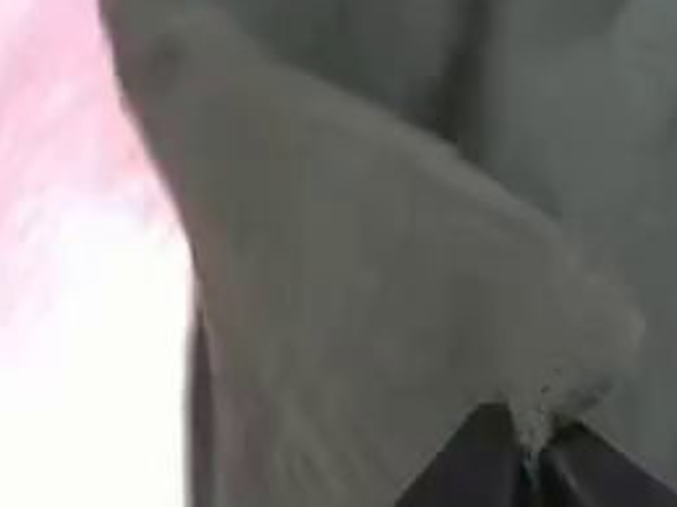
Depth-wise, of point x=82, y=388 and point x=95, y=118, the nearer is point x=82, y=388.
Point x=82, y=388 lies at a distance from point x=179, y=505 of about 50 mm.
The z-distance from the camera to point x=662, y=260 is 231 mm.
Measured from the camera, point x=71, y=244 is 295 mm away.
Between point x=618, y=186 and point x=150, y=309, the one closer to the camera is point x=618, y=186.
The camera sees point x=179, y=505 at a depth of 253 mm.
